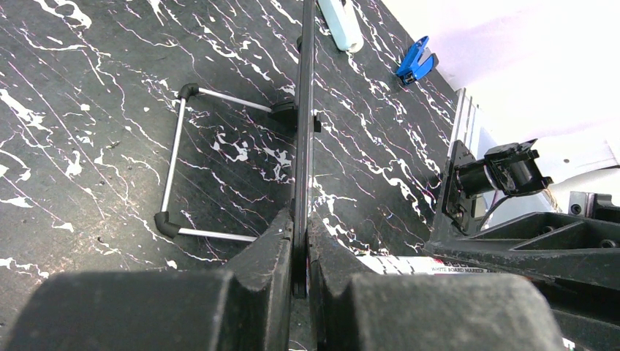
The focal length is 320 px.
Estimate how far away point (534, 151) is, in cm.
47.1
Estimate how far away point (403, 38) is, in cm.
67.2
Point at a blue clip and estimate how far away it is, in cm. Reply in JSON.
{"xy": [411, 71], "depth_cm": 59.8}
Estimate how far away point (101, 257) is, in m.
0.242
